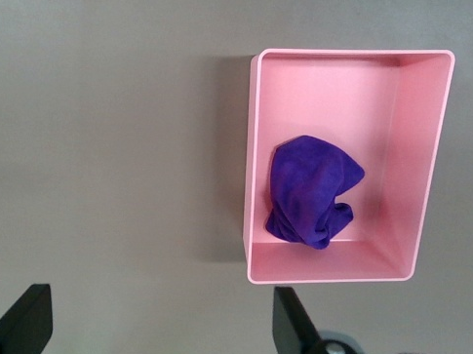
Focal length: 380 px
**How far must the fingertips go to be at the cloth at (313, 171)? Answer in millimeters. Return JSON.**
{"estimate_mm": 437}

